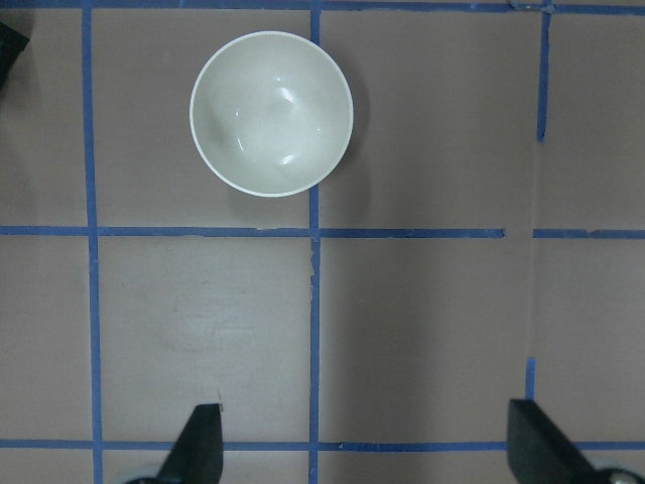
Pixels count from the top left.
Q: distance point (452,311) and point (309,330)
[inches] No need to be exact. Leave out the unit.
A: 6
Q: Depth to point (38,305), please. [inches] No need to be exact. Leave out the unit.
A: 20
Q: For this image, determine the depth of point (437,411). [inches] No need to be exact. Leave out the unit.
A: 21
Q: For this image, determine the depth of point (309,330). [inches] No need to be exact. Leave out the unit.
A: 20
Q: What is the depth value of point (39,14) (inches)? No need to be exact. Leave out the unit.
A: 19
